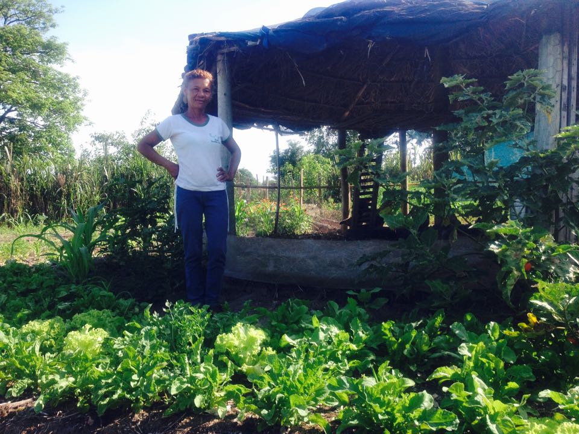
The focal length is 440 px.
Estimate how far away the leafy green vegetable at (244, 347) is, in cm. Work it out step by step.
Edges: (218, 335), (255, 358)
Actual span ≈ 23.3 cm
Apparent span = sqrt((255 - 218)^2 + (358 - 335)^2) = 44 px
Depth = focal length * actual span / apparent span = 440 * 23.3 / 44 = 233.0 cm
